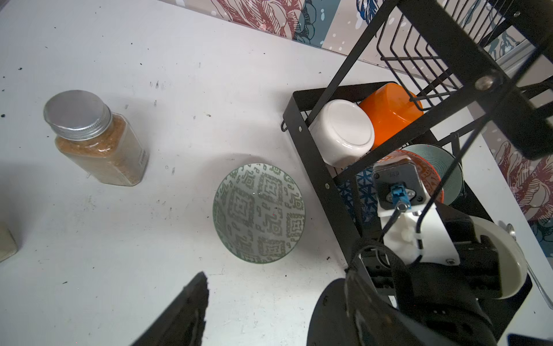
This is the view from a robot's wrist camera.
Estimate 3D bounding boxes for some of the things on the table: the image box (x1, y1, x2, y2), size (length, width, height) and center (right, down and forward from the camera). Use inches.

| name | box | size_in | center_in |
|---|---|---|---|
| glass spice jar | [44, 90, 148, 186] | [2.0, 1.8, 4.5] | [-7.3, -0.9, 8.5] |
| green patterned bowl | [213, 163, 305, 264] | [4.6, 4.5, 1.9] | [-1.0, 2.1, 10.7] |

